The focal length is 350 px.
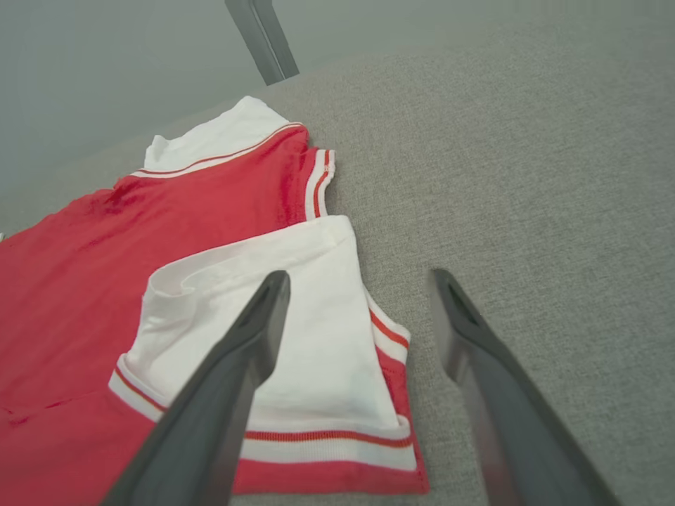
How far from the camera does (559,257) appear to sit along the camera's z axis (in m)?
0.162

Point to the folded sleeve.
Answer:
(288, 338)

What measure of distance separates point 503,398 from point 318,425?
0.100 meters

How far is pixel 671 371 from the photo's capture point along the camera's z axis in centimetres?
12.4

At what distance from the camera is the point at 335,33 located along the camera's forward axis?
0.606m

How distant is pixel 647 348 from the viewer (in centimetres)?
13.1

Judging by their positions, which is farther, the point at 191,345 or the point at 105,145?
the point at 105,145

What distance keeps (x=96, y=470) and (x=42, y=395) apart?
6.9 centimetres

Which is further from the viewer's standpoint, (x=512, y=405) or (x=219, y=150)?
(x=219, y=150)

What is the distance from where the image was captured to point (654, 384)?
12.3 centimetres

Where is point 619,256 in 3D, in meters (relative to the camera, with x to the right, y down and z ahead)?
(0.129, 0.002, 0.153)

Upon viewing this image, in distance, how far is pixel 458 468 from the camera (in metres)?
0.130

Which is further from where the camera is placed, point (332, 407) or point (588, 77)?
point (588, 77)

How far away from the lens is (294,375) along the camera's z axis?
15.9 cm

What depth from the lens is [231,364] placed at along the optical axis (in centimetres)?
7.5

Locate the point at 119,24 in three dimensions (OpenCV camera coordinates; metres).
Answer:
(-0.364, -0.382, 0.565)

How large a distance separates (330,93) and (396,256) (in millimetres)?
200

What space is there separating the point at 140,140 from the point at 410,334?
1.234 ft
